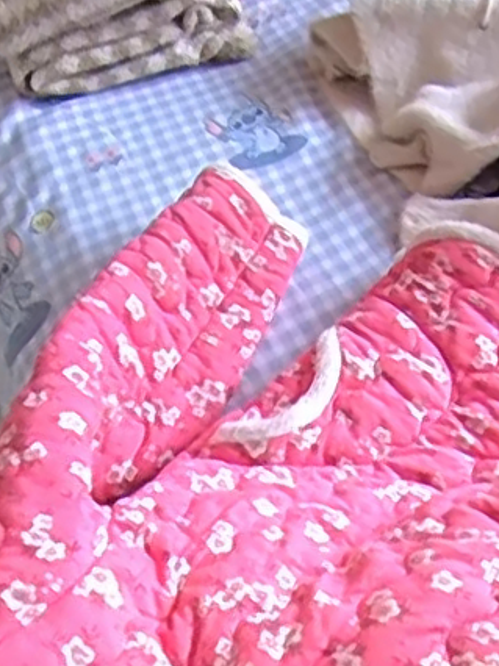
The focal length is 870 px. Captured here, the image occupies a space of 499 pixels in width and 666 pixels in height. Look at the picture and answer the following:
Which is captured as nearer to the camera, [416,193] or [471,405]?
[471,405]

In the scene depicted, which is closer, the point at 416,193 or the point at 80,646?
the point at 80,646

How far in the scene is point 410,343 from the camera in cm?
64.9

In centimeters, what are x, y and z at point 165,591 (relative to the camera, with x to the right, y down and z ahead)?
(-4.6, 14.5, 50.7)

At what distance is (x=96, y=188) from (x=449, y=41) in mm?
380

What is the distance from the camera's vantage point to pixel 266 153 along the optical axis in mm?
857

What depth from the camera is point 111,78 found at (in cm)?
93.3

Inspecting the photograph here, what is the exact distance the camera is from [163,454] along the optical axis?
0.66m

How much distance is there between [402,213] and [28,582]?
0.45 metres

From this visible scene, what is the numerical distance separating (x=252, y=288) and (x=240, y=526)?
23.1 cm

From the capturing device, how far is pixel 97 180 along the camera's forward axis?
85.5cm

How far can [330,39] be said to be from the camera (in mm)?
889

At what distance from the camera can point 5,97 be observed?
3.085 ft

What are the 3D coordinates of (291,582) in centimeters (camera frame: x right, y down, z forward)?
(2.5, 14.1, 50.3)

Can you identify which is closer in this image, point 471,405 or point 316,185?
point 471,405

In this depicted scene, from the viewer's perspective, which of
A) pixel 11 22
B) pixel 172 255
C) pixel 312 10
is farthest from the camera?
pixel 312 10

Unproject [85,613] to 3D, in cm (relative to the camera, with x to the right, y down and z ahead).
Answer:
(-8.5, 14.6, 47.8)

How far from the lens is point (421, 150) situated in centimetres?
81.9

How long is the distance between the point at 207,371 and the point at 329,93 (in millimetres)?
375

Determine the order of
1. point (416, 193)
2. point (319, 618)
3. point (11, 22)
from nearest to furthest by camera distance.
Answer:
point (319, 618) < point (416, 193) < point (11, 22)

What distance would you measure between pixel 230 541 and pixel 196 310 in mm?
220

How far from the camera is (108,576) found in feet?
1.63

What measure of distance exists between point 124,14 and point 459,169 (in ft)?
1.30
